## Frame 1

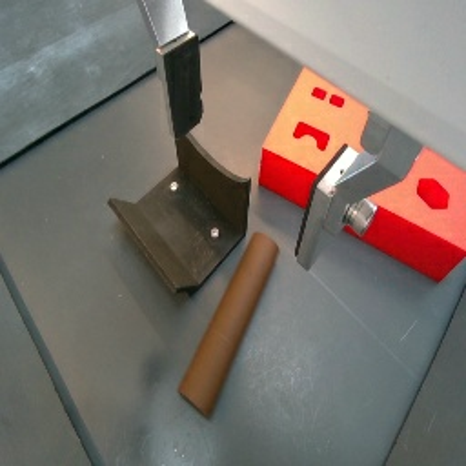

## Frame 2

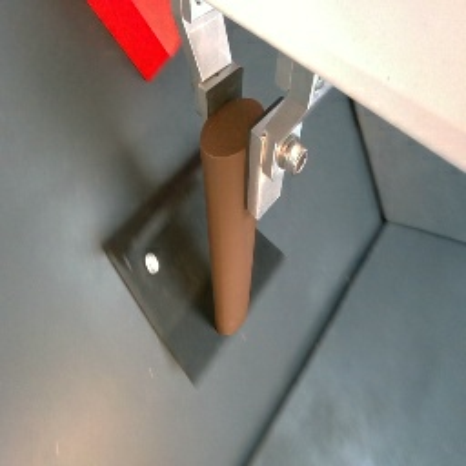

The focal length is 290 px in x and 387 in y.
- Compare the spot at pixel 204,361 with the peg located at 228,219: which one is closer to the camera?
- the peg located at 228,219
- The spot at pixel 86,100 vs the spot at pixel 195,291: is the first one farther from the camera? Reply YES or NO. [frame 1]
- YES
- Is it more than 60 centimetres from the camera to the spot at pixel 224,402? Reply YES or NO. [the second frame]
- NO
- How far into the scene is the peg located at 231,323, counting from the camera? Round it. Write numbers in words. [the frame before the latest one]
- twenty-seven centimetres
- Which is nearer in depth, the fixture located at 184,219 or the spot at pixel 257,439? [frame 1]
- the spot at pixel 257,439
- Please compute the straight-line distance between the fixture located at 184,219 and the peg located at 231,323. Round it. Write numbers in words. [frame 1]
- twelve centimetres
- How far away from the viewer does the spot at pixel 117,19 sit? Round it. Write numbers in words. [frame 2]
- twenty centimetres
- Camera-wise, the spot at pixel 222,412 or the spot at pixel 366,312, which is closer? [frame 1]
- the spot at pixel 222,412
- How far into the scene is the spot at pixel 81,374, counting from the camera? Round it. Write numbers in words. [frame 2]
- twenty-one centimetres
